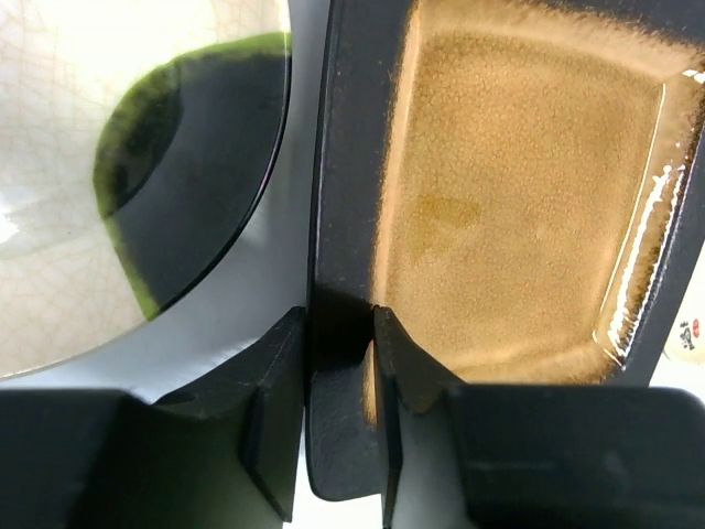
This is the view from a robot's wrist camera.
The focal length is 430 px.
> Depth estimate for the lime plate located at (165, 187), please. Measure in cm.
Depth: 10.9cm.
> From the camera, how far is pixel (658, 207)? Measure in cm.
Close to 19.7cm.
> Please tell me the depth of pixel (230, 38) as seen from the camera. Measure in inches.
Around 4.1in.
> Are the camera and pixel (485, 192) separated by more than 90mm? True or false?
True
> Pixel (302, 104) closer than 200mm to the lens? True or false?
True
